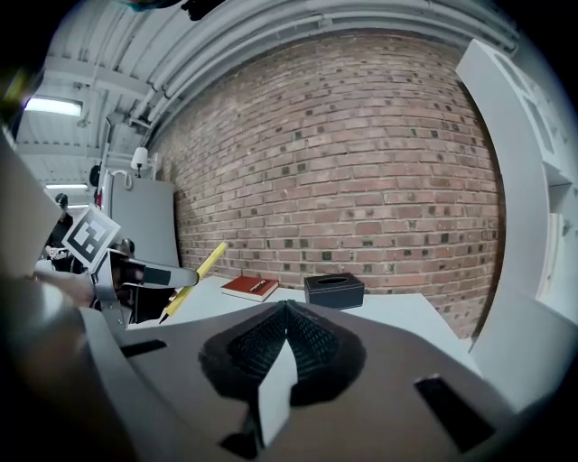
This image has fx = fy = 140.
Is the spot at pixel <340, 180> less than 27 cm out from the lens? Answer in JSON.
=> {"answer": false}
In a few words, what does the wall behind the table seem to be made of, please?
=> Reddish-brown bricks
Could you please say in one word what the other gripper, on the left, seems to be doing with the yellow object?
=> Holding
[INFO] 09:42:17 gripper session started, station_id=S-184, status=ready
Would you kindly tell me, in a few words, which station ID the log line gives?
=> S-184
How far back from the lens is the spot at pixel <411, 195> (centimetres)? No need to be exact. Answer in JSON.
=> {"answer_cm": 43}
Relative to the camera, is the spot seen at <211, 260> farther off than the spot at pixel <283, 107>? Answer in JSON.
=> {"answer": false}
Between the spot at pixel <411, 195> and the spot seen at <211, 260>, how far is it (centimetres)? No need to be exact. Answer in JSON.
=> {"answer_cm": 69}
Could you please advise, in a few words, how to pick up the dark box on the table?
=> Grip its opposite sides gently
